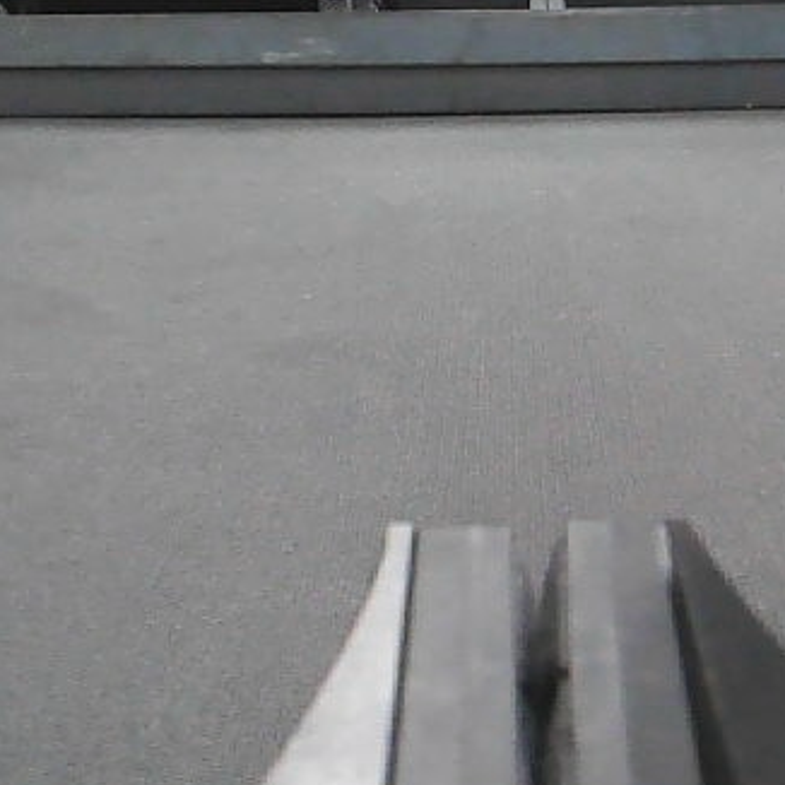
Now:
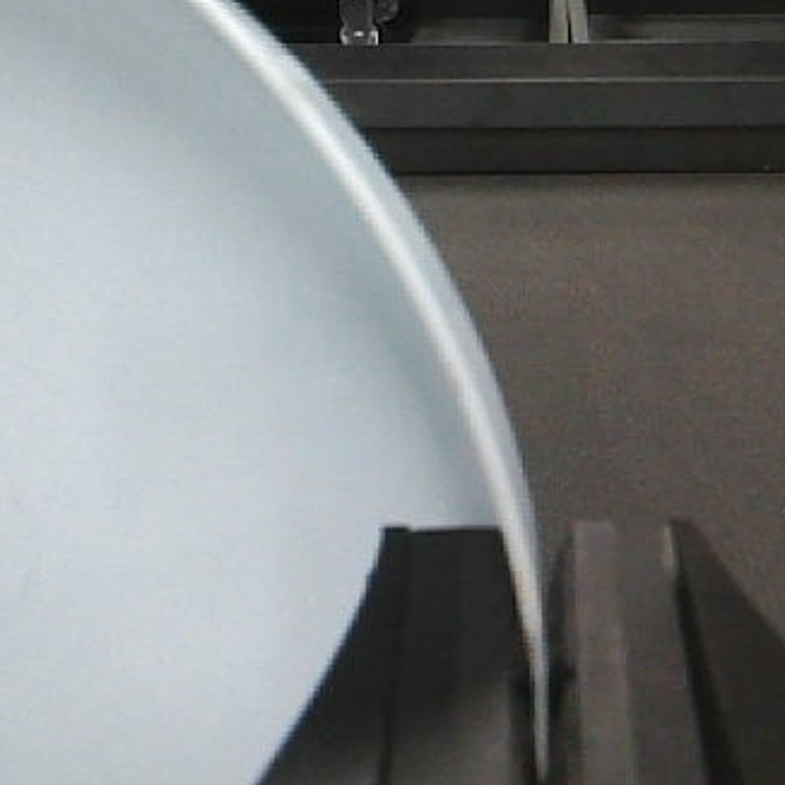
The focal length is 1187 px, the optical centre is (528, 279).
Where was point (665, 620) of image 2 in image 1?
on the gripper
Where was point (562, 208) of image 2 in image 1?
[540, 139]
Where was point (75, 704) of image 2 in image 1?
out of view
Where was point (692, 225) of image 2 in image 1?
[673, 148]
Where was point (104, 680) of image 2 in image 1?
out of view
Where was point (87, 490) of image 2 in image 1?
out of view
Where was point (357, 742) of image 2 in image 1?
on the gripper
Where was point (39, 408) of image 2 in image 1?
out of view
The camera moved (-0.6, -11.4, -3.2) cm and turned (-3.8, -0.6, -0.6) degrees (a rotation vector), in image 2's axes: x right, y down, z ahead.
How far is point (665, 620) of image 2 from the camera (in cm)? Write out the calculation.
In image 1: it moves with the camera, so can't triangulate
Depth by eye ≈ 9.2 cm
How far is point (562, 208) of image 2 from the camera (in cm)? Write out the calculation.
In image 1: (540, 139)
Lens distortion: small
Without the rotation = (540, 139) rotated by (3.8, 0.6, 0.6) degrees = (555, 59)
Disparity in y = 59 − 208 = -149 px
Pixels from centre = 59 − 279 = -220 px
Depth = (focal length × move down − pixels from centre × move ahead) ÷ disparity = (1187 × (-11.4) − (-220) × (-3.2)) ÷ (-149) = (-13531.8 − 704) ÷ (-149) = -14235.8 ÷ (-149) = 95.5 cm
